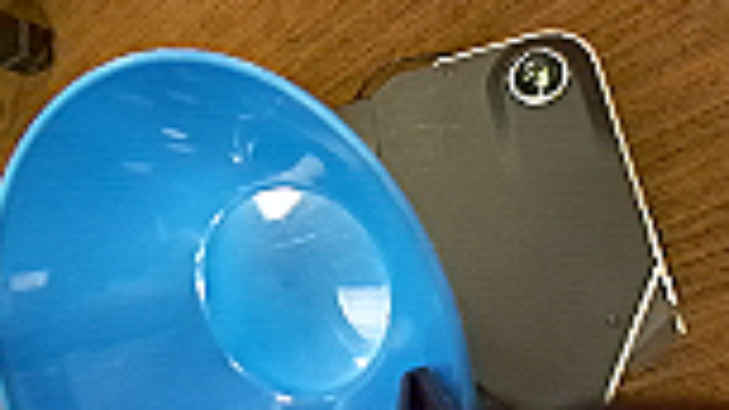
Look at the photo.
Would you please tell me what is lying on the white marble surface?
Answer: The surface is actually brown with a wood-like grain rather than white marble, and a bowl and a dark grey flat object with a pale edge are on it.
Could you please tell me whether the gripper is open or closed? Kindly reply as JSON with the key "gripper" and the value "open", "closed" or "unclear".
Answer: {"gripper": "unclear"}
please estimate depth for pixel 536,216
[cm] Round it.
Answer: 40 cm.
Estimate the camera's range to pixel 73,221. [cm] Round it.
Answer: 17 cm.
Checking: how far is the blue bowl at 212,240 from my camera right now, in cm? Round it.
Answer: 19 cm.
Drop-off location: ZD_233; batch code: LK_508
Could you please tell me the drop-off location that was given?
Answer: ZD_233
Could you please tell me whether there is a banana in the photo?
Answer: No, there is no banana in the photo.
